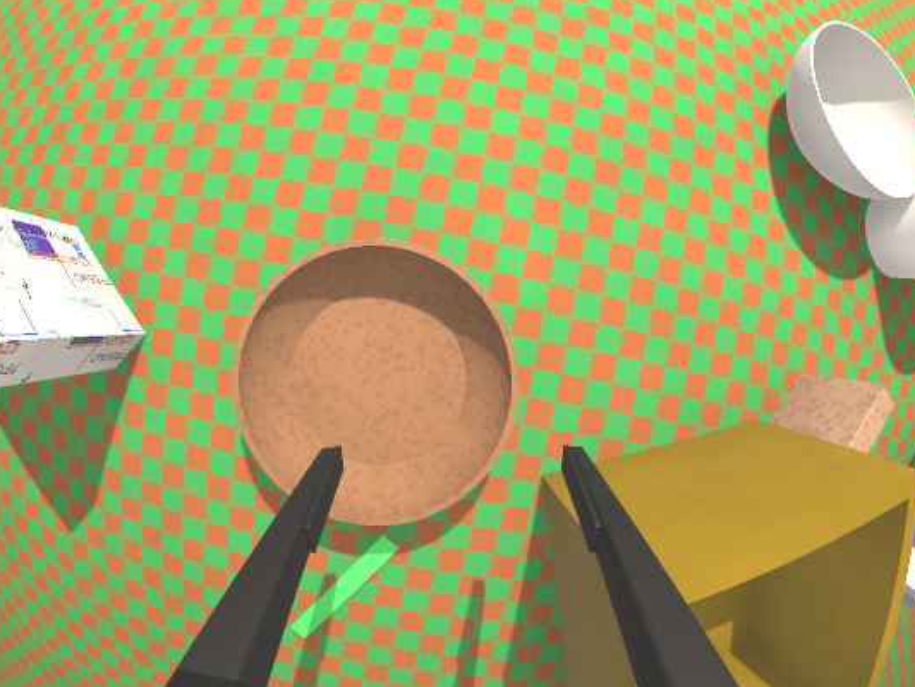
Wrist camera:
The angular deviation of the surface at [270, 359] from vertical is 40°.
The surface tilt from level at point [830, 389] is 90°.
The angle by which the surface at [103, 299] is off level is 90°.
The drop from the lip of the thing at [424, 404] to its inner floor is 1.0 inches.
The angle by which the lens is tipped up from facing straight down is 4°.
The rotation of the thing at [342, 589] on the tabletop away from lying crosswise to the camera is 48°.
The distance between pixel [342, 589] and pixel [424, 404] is 4.2 inches.
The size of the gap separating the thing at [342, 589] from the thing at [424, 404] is 1.1 inches.
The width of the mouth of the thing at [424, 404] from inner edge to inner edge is 4.4 inches.
